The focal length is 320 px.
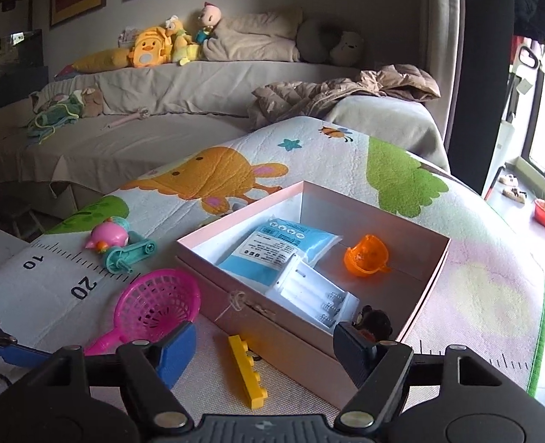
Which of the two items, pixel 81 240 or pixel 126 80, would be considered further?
pixel 126 80

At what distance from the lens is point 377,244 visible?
1.102 feet

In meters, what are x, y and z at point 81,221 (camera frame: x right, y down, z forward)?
(-0.290, -0.006, 0.419)

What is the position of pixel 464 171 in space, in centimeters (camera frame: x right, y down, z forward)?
(79.2, -22.5, 112.6)

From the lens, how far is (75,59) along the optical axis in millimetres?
1825

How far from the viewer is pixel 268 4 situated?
1337mm

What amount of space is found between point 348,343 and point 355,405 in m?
0.050

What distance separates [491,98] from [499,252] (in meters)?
0.958

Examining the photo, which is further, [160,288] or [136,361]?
[160,288]

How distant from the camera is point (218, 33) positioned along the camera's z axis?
1.363m

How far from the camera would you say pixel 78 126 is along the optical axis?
1388mm

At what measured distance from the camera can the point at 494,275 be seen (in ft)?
1.108

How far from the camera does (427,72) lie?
2.905 feet

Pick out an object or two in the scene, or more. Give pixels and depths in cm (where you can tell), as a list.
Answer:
- orange cup (364, 255): 34.0 cm
- blue packet (281, 249): 30.6 cm
- pink box (428, 279)
- white battery case (315, 293): 26.2 cm
- yellow brick (247, 370): 21.7 cm

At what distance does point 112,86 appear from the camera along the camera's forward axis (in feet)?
5.210

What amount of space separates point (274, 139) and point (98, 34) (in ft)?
6.488

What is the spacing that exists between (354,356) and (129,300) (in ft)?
0.739

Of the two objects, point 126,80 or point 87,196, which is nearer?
point 87,196
